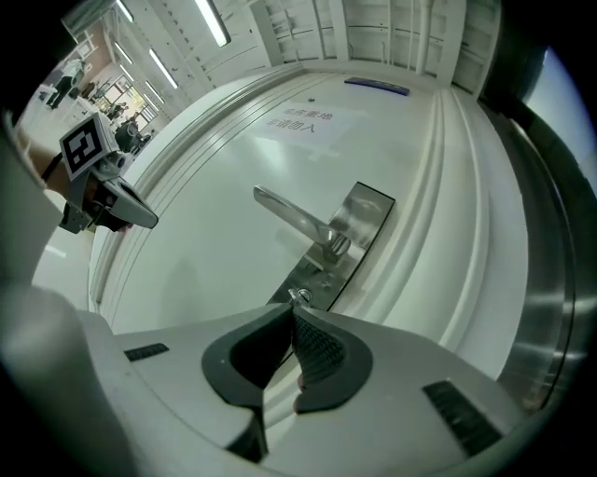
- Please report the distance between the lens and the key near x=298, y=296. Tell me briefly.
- From the viewpoint of this photo, the key near x=298, y=296 is 171 mm away.
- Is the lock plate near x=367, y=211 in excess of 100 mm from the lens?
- Yes
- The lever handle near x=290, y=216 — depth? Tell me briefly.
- From where the picture was taken, the lever handle near x=290, y=216 is about 153 mm away.
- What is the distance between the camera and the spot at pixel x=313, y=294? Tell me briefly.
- Measured from the camera, the spot at pixel x=313, y=294 is 170 mm away.
